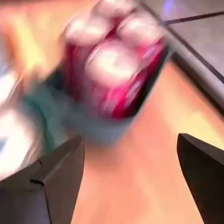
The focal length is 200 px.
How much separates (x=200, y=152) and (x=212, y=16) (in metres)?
2.848

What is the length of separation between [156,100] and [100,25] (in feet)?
0.546

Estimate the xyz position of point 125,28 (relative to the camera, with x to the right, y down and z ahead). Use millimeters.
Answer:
(15, -96, 233)

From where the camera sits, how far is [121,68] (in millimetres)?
201

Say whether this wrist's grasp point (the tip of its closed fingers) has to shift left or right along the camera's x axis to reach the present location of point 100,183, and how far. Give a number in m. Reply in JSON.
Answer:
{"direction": "left", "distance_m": 0.026}

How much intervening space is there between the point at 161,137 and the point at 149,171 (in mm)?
59

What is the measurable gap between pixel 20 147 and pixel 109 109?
0.353 feet

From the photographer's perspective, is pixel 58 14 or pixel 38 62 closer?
pixel 38 62

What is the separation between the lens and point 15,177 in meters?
0.064

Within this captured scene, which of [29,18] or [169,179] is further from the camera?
[29,18]

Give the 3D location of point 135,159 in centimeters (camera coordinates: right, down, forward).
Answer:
(3.2, 6.5, 27.8)

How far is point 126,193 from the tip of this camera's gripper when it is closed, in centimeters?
16.4

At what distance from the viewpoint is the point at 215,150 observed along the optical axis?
8.6cm

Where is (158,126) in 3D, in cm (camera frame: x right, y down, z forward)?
(7.2, 2.3, 31.6)

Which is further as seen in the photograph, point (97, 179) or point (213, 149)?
point (97, 179)

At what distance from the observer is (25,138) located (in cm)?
13.0

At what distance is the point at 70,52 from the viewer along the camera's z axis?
230 millimetres

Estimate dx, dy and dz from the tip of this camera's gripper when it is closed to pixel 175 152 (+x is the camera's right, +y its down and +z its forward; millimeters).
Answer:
(82, 40, 186)

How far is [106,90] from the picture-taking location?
20.6cm

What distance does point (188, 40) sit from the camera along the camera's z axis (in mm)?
2022

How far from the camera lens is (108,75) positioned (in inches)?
7.86

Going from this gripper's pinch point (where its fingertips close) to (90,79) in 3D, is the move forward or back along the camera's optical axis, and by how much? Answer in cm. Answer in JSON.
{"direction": "forward", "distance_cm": 10.3}

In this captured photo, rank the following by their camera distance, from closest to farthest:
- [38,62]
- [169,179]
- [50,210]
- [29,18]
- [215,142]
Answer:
[50,210], [169,179], [215,142], [38,62], [29,18]

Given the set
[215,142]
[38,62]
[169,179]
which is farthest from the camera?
[38,62]

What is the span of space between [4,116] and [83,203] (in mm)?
151

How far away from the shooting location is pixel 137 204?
24.4cm
